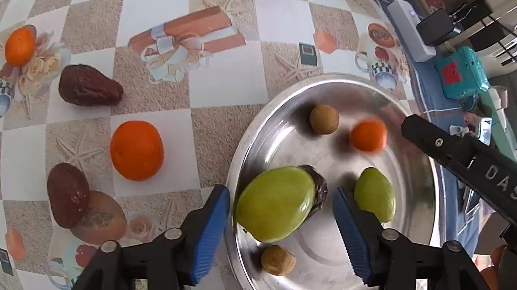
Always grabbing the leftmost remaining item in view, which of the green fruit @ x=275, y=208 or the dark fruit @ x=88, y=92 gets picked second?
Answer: the green fruit
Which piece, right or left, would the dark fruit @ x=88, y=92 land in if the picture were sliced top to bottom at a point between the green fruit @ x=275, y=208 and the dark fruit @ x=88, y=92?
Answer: left
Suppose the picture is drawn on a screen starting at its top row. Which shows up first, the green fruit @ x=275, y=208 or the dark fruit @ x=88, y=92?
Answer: the dark fruit
